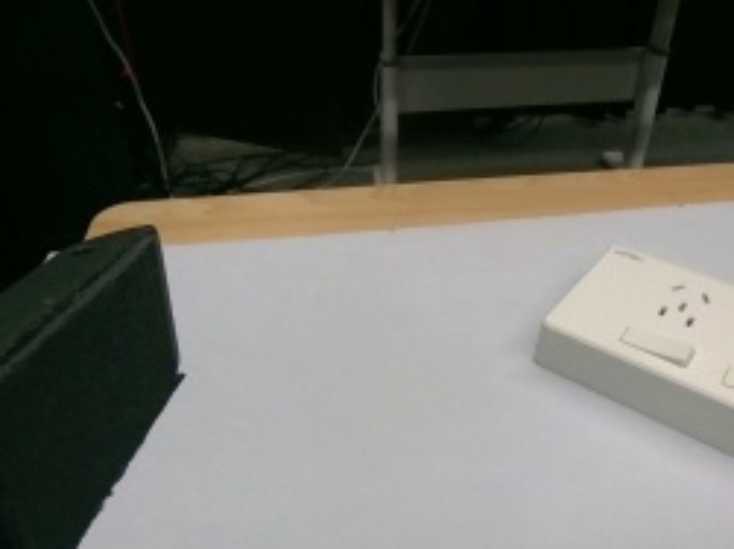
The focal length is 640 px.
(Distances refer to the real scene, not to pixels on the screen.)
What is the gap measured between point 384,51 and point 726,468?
1582 millimetres

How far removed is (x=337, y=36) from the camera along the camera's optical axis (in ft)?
6.220

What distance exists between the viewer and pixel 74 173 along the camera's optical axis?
1.384m

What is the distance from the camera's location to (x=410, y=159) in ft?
6.799

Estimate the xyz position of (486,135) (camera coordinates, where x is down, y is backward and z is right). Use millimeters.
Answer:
(-497, -2248, 432)

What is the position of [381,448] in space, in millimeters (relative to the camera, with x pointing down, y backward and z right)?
(71, -260, 7)

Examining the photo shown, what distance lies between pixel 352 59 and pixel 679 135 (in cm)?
120.4

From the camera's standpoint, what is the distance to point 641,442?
0.256m

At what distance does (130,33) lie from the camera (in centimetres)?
190.2

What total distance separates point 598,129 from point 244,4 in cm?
131.1

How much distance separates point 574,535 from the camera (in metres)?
0.221

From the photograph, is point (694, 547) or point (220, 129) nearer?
point (694, 547)

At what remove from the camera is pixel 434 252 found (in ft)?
1.265

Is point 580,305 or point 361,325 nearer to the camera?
point 580,305

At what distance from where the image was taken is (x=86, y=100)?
1.355 m

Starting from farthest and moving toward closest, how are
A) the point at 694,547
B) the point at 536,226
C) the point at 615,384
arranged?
the point at 536,226 → the point at 615,384 → the point at 694,547

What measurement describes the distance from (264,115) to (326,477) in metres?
1.892

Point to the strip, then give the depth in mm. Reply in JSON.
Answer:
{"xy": [682, 354], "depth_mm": 263}
